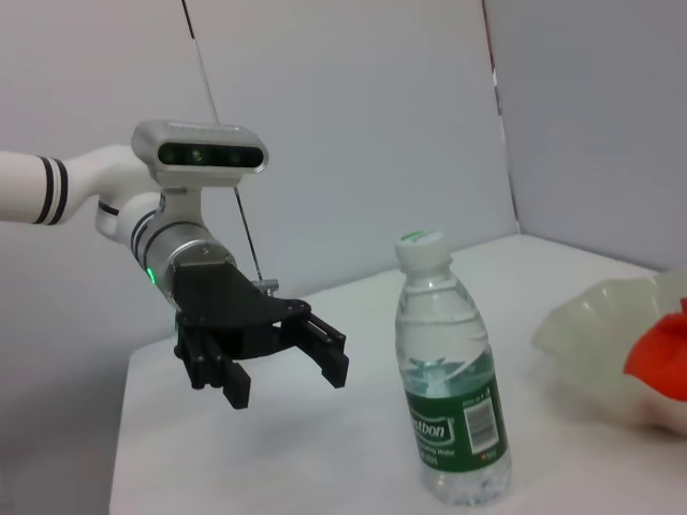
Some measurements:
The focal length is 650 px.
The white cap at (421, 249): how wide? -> 3.1cm
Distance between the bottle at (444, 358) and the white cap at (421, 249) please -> 6.8cm
